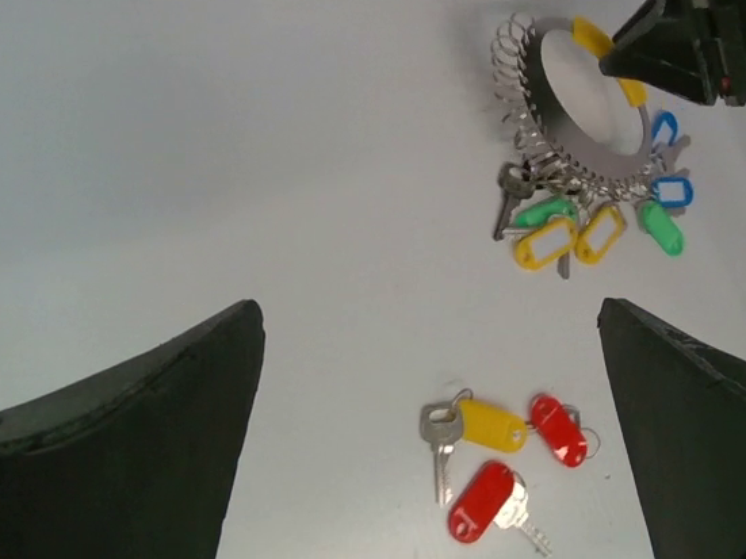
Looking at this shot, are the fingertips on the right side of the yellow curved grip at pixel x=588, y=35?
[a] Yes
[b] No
b
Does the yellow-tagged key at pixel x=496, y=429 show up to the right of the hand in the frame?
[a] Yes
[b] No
a
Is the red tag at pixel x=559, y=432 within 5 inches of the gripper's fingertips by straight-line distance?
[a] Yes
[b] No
b
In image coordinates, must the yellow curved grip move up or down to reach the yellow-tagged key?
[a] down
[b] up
a
